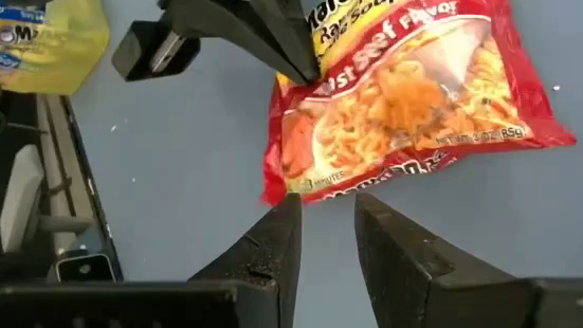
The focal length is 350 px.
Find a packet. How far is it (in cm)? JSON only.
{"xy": [425, 96], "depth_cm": 14.6}
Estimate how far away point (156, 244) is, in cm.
30.9
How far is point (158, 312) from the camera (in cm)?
3.4
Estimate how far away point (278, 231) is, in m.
0.08
